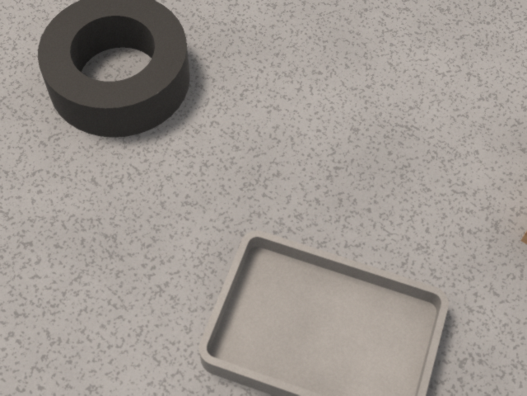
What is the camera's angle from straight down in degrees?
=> 29
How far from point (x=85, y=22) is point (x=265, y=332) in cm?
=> 13.9
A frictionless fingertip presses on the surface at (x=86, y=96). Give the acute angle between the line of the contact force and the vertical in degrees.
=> 0
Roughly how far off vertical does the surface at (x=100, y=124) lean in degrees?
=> 0
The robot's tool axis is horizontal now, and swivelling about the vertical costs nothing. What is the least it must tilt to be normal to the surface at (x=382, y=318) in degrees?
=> 90
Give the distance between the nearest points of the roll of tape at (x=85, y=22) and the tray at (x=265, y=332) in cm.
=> 6.2
